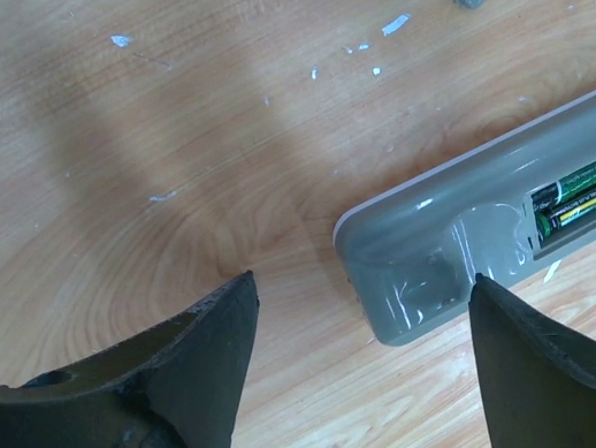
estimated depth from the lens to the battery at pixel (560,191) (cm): 15.5
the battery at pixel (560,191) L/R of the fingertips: right
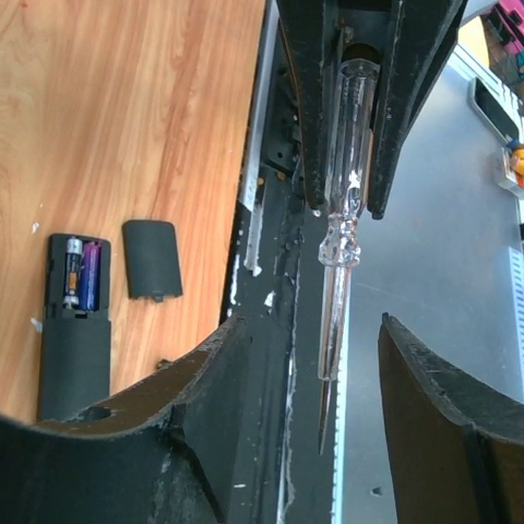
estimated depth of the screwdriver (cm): 14.6
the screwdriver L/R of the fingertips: right
